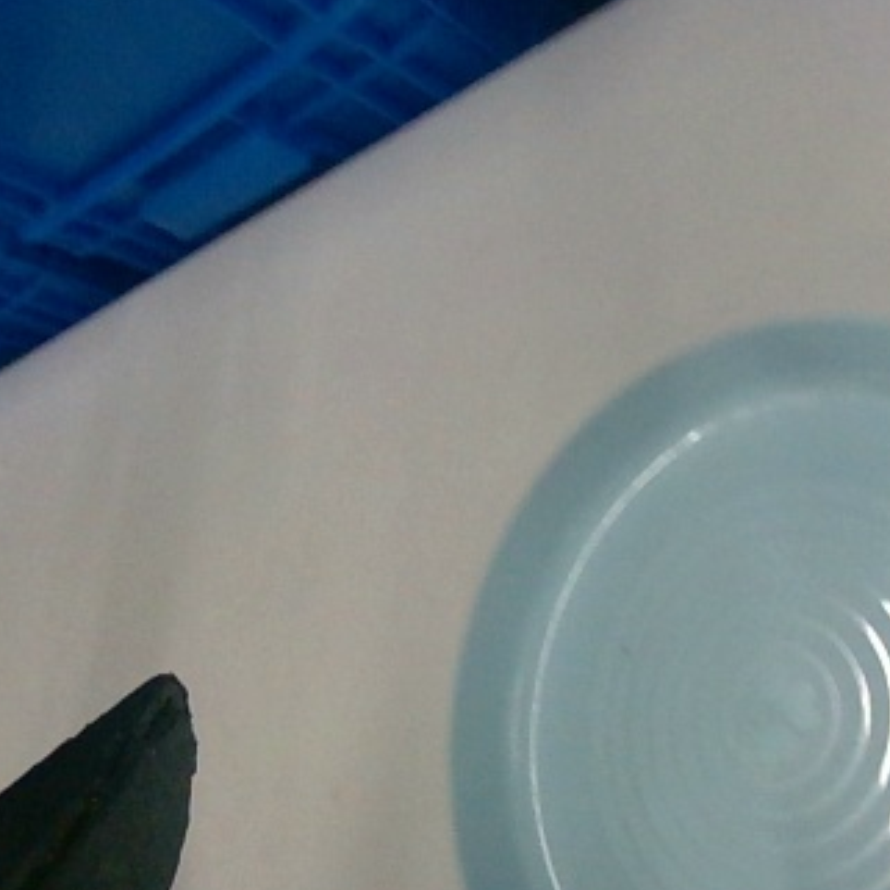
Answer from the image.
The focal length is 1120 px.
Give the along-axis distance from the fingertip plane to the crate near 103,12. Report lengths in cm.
approx. 36.6 cm
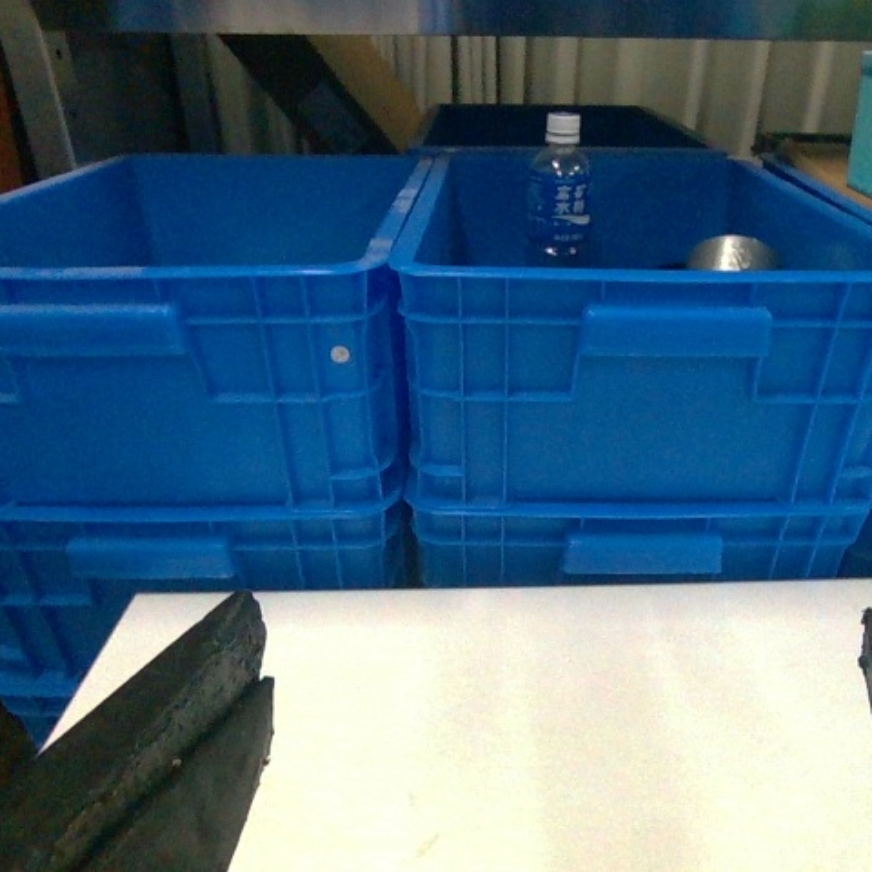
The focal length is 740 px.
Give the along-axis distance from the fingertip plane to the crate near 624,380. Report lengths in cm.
approx. 32.0 cm
